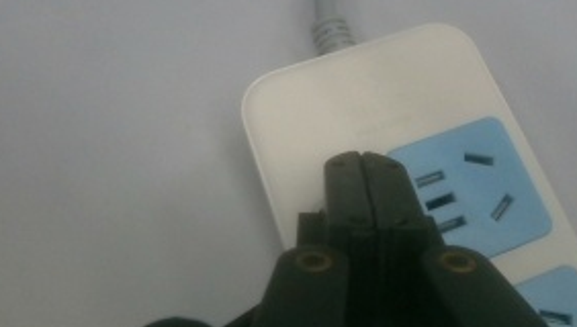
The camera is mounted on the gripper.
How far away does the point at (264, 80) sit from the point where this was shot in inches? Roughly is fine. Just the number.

5

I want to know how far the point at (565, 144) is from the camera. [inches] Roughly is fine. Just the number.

6

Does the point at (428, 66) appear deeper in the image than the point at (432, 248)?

yep

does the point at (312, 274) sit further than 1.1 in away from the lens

yep

